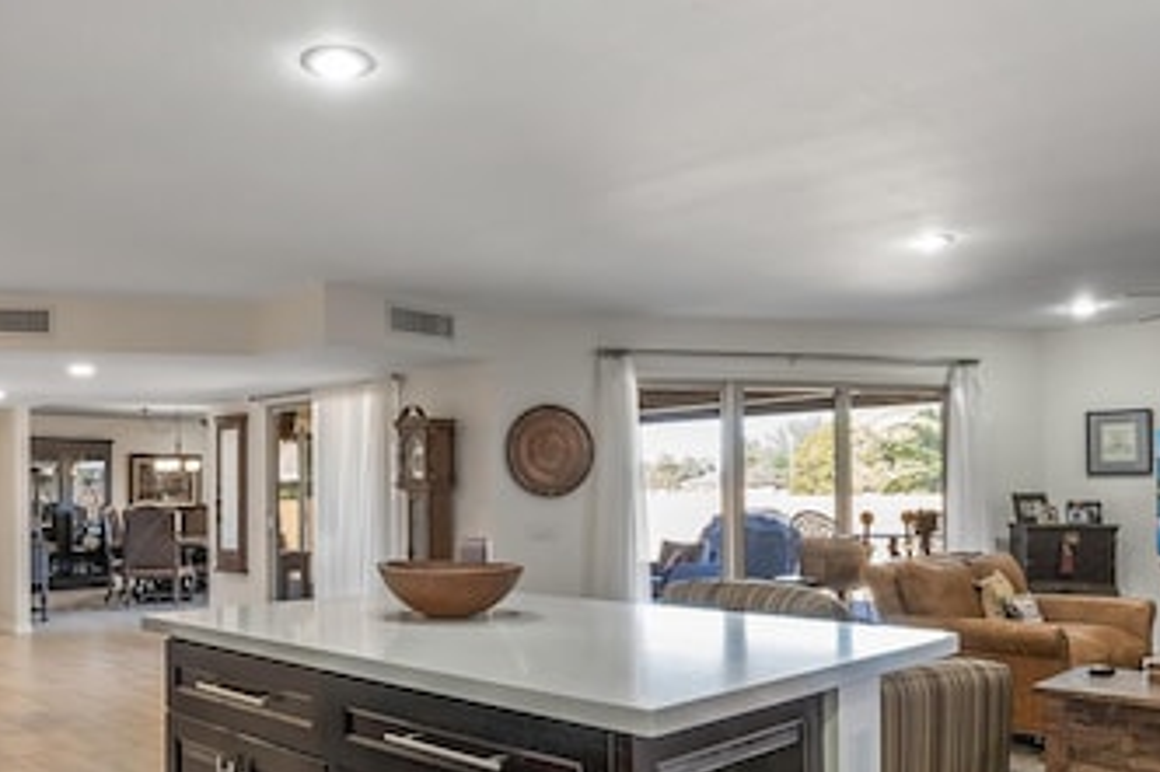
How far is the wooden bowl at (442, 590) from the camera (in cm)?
272.7
